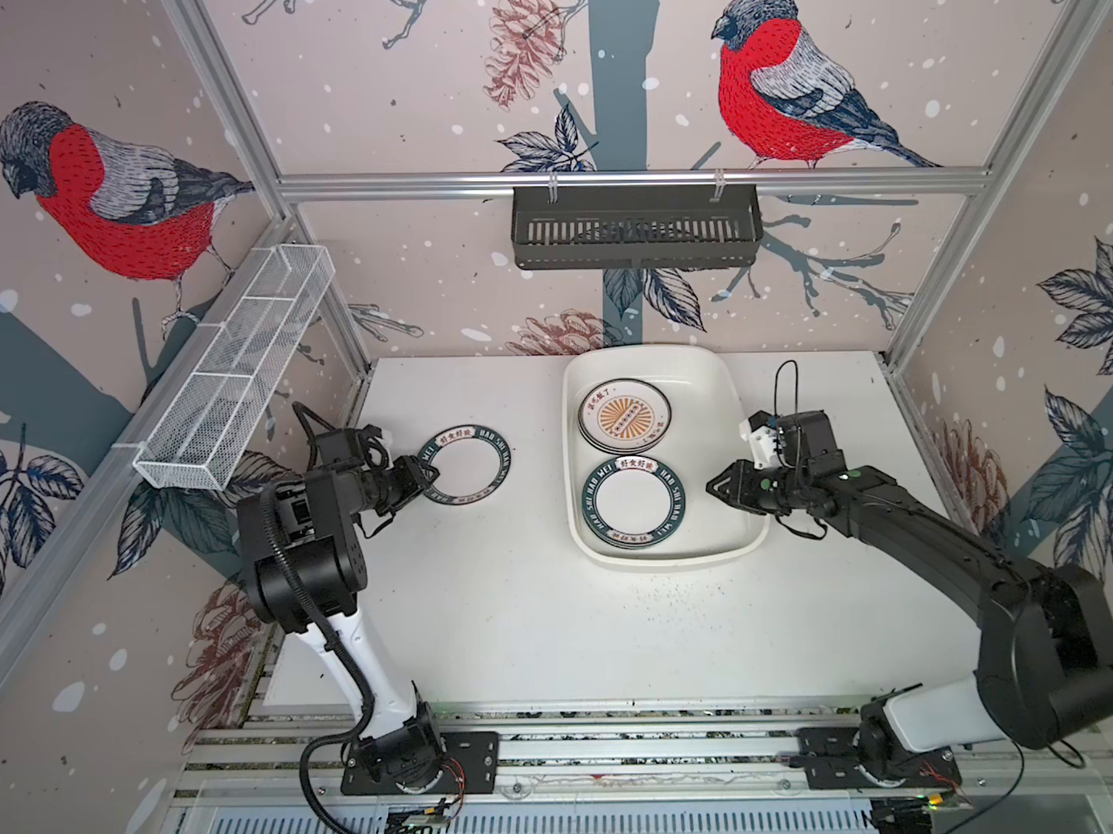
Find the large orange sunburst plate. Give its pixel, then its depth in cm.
(620, 415), 110.8 cm
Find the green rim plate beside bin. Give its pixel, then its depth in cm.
(635, 501), 98.8 cm
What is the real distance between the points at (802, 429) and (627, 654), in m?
0.426
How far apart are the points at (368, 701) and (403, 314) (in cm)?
80.2
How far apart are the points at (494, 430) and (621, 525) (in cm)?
33.3
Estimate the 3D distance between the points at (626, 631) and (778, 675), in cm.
23.0
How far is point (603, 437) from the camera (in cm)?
108.2
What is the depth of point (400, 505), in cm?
92.8
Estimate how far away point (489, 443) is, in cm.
109.5
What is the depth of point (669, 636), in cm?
86.1
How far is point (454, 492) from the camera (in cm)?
102.9
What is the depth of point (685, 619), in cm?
87.8
